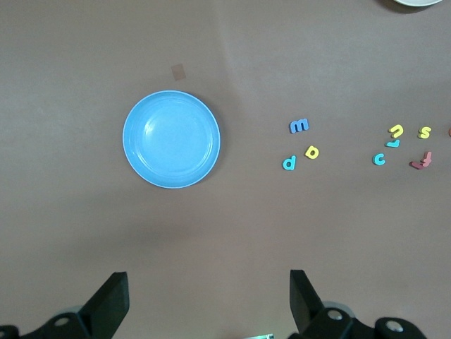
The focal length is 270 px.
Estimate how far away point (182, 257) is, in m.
0.623
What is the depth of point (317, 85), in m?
0.561
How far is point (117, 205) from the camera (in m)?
0.598
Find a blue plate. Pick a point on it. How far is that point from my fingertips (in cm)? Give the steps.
Where the fingertips would meet: at (210, 276), depth ≈ 16.4 cm
Blue plate: at (171, 140), depth ≈ 56.8 cm
Forward = object depth - fingertip depth = 56.8 - 16.4 = 40.4 cm
Right of the fingertips ≈ -10.6 cm
Down from the fingertips ≈ -13.0 cm
Straight-line distance = √(forward² + right² + down²) = √(40.4² + (-10.6)² + (-13.0)²) = 43.7 cm
